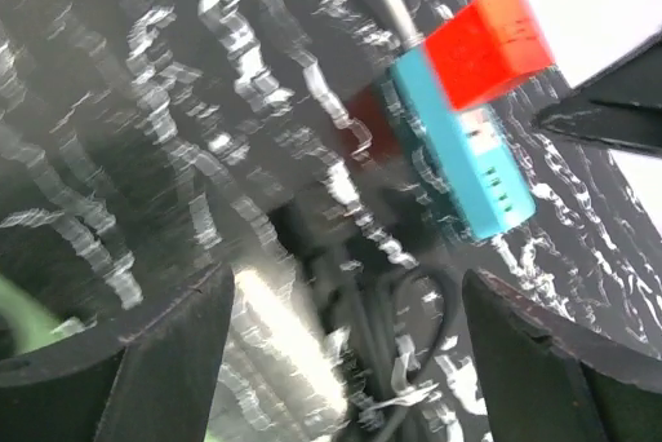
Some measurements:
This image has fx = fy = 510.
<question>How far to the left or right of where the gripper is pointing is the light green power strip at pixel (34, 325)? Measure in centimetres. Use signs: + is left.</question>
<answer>+11.4</answer>
